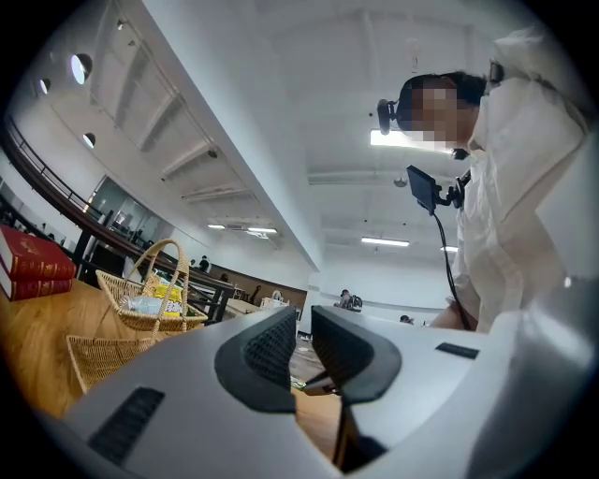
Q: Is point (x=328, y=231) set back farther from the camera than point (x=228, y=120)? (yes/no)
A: Yes.
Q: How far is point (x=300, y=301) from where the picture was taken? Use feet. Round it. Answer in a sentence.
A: By my estimate, point (x=300, y=301) is 15 feet from the camera.
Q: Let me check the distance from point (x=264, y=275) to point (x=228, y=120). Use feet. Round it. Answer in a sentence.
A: From point (x=264, y=275) to point (x=228, y=120) it is 17 feet.
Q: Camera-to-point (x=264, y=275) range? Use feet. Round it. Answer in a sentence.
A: By my estimate, point (x=264, y=275) is 17 feet from the camera.
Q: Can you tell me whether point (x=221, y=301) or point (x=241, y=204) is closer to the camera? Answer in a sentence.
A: Comparing how far point (x=221, y=301) and point (x=241, y=204) are from the camera, the nearer is point (x=221, y=301).
